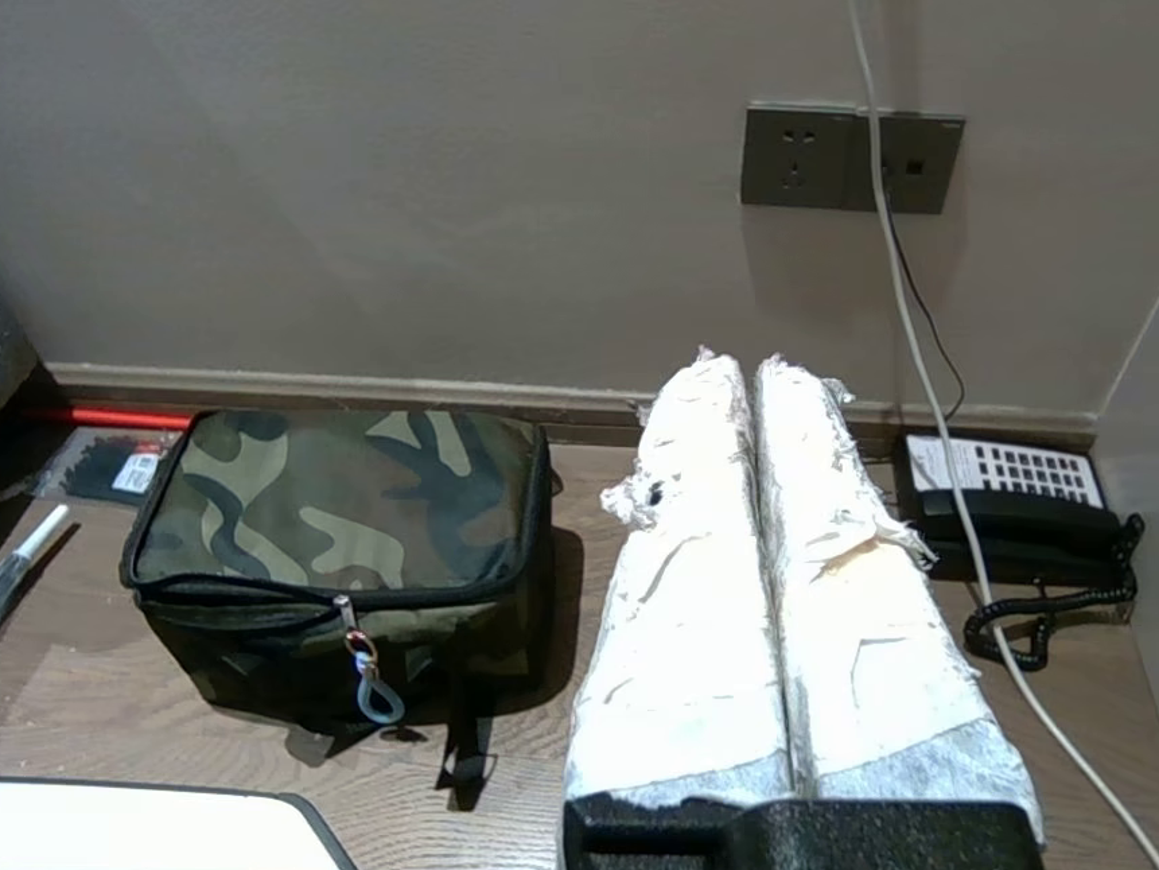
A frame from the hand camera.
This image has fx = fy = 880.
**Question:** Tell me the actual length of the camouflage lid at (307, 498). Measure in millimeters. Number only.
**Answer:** 311

